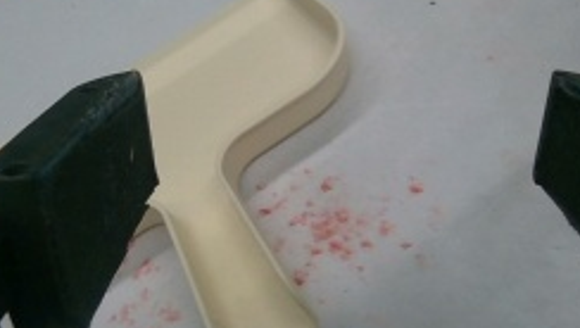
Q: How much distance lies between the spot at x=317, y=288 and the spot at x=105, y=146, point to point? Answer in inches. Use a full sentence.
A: distance from the spot at x=317, y=288 to the spot at x=105, y=146 is roughly 4.1 in
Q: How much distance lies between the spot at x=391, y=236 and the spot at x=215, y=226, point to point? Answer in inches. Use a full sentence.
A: distance from the spot at x=391, y=236 to the spot at x=215, y=226 is roughly 2.6 in
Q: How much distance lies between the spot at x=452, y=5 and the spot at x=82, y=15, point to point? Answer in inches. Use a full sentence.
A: distance from the spot at x=452, y=5 to the spot at x=82, y=15 is roughly 8.8 in
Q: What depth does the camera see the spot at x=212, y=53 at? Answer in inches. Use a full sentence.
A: From where the picture was taken, the spot at x=212, y=53 is about 10.0 in away.
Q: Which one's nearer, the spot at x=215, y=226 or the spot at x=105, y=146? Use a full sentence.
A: In this photo, of the spot at x=215, y=226 and the spot at x=105, y=146, the one closer to the camera is the spot at x=105, y=146.
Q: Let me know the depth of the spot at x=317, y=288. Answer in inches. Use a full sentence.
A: The z-distance from the camera to the spot at x=317, y=288 is 6.7 in.
